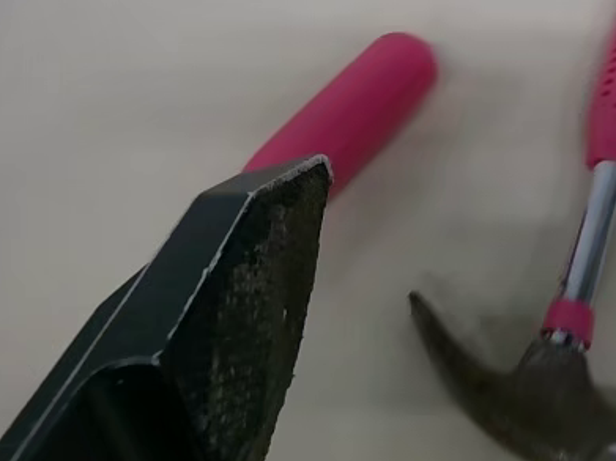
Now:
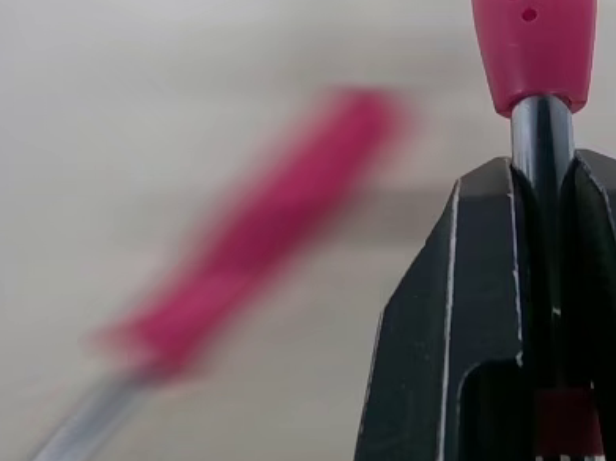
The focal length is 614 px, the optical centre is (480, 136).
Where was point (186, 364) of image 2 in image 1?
hidden
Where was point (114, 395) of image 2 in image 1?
hidden
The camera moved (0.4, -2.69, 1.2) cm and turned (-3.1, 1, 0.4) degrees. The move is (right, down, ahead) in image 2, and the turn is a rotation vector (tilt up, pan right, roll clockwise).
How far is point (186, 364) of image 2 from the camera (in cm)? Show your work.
In image 1: hidden, so can't triangulate
Estimated depth ≈ 12.9 cm
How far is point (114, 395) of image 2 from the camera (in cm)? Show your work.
In image 1: hidden, so can't triangulate
Estimated depth ≈ 12.7 cm
